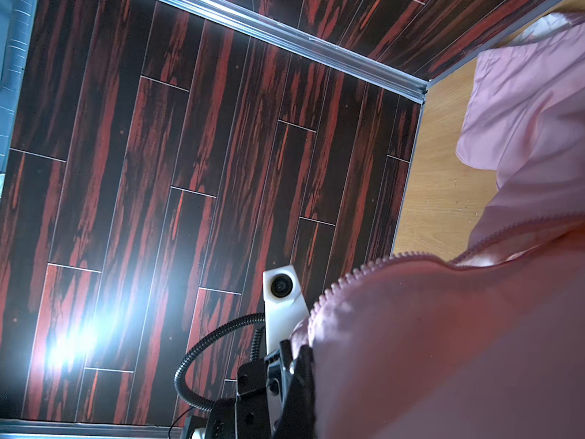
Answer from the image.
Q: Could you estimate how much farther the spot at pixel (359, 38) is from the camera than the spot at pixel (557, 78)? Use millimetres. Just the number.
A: 305
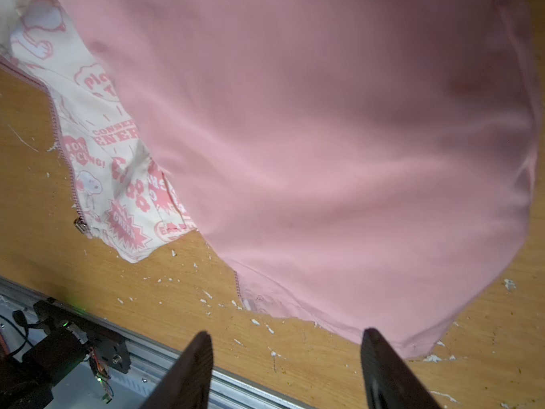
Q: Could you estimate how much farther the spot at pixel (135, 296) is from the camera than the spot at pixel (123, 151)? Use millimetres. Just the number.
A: 111
